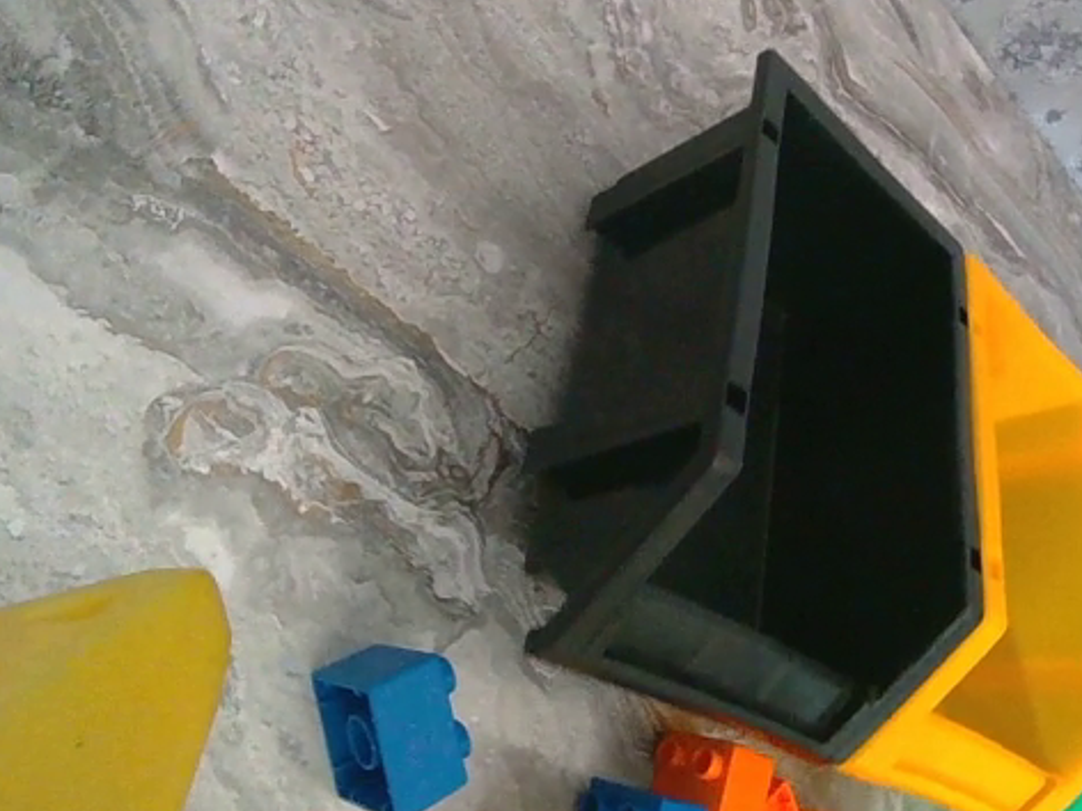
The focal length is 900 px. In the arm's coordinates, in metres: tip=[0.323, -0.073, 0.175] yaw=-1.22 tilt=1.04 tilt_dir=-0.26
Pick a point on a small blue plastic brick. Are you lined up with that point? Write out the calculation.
Small blue plastic brick: at (397, 741)
Spot straight below the gripper: (167, 604)
Error right in the picture ≈ 0.044 m
Error up in the picture ≈ -0.029 m
Picture right, in the arm's axes = (cos(yaw), sin(yaw)) = (cos(-1.22), sin(-1.22)) = (0.344, -0.939)
Picture up, in the arm's axes = (-sin(yaw), cos(yaw)) = (0.939, 0.344)
Move = error right * picture right + error up * picture up = 0.044 * (0.344, -0.939) + (-0.029) * (0.939, 0.344) = (-0.012, -0.051) m
New position = tip + move = (0.323, -0.073) + (-0.012, -0.051) = (0.311, -0.124) m
Length of the move = sqrt((-0.012)^2 + (-0.051)^2) = 0.052 m
Lined up (within 0.02 m)? 0.052 >= 0.02, so no
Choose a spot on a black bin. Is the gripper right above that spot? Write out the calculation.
Black bin: at (755, 521)
Spot straight below the gripper: (167, 604)
Error right in the picture ≈ 0.180 m
Error up in the picture ≈ 0.028 m
Picture right, in the arm's axes = (cos(yaw), sin(yaw)) = (cos(-1.22), sin(-1.22)) = (0.344, -0.939)
Picture up, in the arm's axes = (-sin(yaw), cos(yaw)) = (0.939, 0.344)
Move = error right * picture right + error up * picture up = 0.180 * (0.344, -0.939) + 0.028 * (0.939, 0.344) = (0.088, -0.159) m
New position = tip + move = (0.323, -0.073) + (0.088, -0.159) = (0.411, -0.232) m
Length of the move = sqrt(0.088^2 + (-0.159)^2) = 0.182 m
Lined up (within 0.02 m)? 0.182 >= 0.02, so no
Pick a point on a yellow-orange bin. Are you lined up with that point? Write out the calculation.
Yellow-orange bin: at (959, 757)
Spot straight below the gripper: (167, 604)
Error right in the picture ≈ 0.230 m
Error up in the picture ≈ -0.048 m
Picture right, in the arm's axes = (cos(yaw), sin(yaw)) = (cos(-1.22), sin(-1.22)) = (0.344, -0.939)
Picture up, in the arm's axes = (-sin(yaw), cos(yaw)) = (0.939, 0.344)
Move = error right * picture right + error up * picture up = 0.230 * (0.344, -0.939) + (-0.048) * (0.939, 0.344) = (0.034, -0.232) m
New position = tip + move = (0.323, -0.073) + (0.034, -0.232) = (0.357, -0.305) m
Length of the move = sqrt(0.034^2 + (-0.232)^2) = 0.234 m
Lined up (within 0.02 m)? 0.234 >= 0.02, so no
